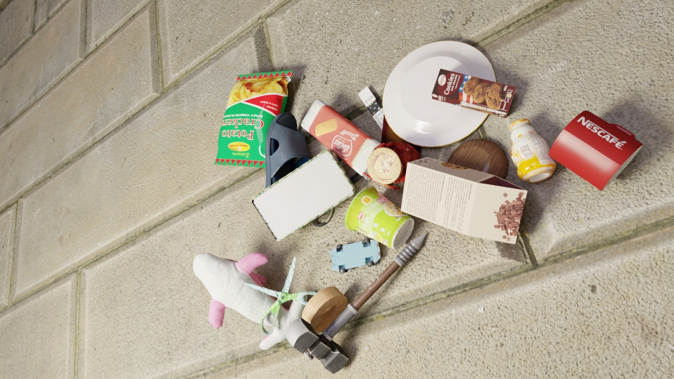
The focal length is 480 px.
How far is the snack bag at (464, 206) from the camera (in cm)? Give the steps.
Edge pixels: (404, 184), (522, 216)
Actual span ≈ 21.4 cm
Span in the image = √((522 − 404)² + (216 − 184)²) = 122 px
Depth = focal length × actual span ÷ span in the image = 480 × 21.4 ÷ 122 = 84.2 cm
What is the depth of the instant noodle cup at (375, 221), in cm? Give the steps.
Edge pixels: (350, 203), (412, 230)
Actual span ≈ 13.3 cm
Span in the image = √((412 − 350)² + (230 − 203)²) = 68 px
Depth = focal length × actual span ÷ span in the image = 480 × 13.3 ÷ 68 = 93.9 cm
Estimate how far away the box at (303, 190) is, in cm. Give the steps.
Edge pixels: (262, 219), (343, 169)
Actual span ≈ 20.4 cm
Span in the image = √((343 − 262)² + (219 − 169)²) = 95 px
Depth = focal length × actual span ÷ span in the image = 480 × 20.4 ÷ 95 = 103.1 cm
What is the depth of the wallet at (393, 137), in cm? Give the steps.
Edge pixels: (383, 122), (420, 153)
Actual span ≈ 10.1 cm
Span in the image = √((420 − 383)² + (153 − 122)²) = 48 px
Depth = focal length × actual span ÷ span in the image = 480 × 10.1 ÷ 48 = 101.0 cm
